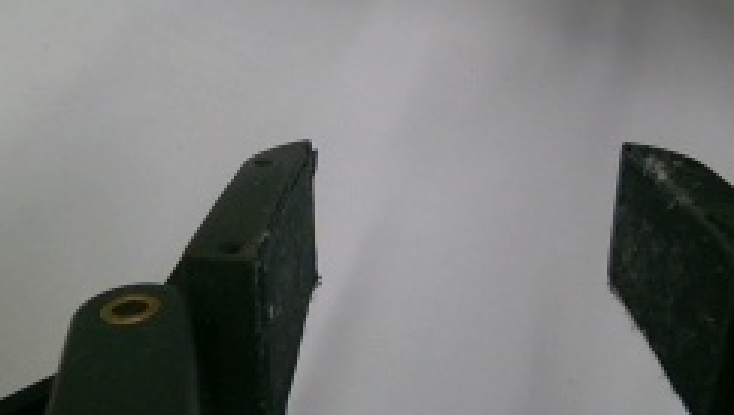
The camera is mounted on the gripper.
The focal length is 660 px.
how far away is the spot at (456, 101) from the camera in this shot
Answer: Estimated at 22.0 centimetres.
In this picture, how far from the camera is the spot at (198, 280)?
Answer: Somewhere near 7.6 centimetres.
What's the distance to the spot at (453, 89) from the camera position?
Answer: 22.2 centimetres from the camera.
